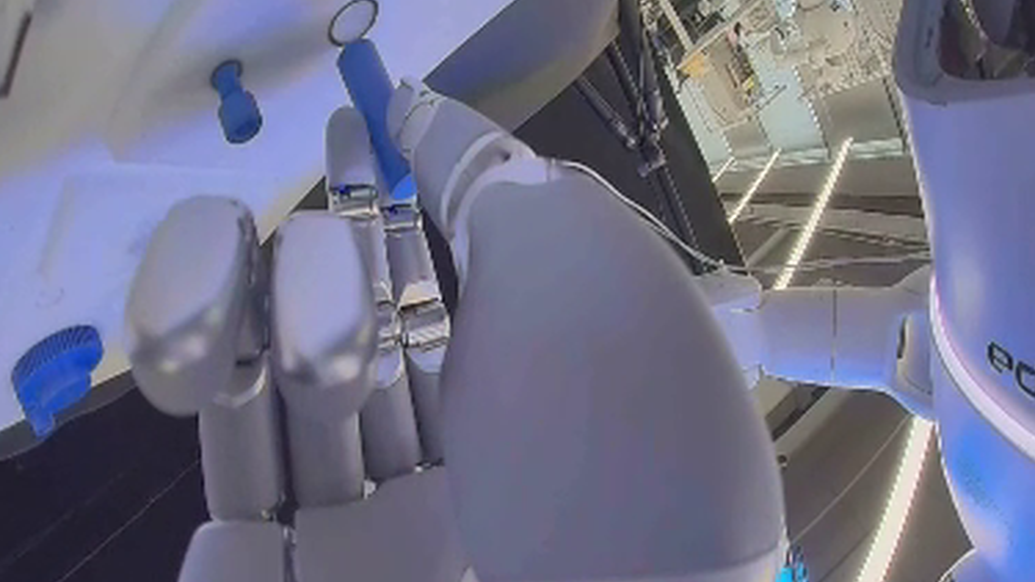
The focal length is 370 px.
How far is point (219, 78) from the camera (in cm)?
10.0
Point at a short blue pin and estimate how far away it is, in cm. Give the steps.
Pixel: (235, 103)
Edge pixels: (226, 62), (246, 142)
Apparent size = √((246 − 226)² + (142 − 62)²) = 82 px
Actual size ≈ 2.4 cm
Distance from the camera = focal length × actual size / apparent size = 370 × 2.4 / 82 = 10.8 cm
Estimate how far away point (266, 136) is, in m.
0.154
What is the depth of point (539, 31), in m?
0.312
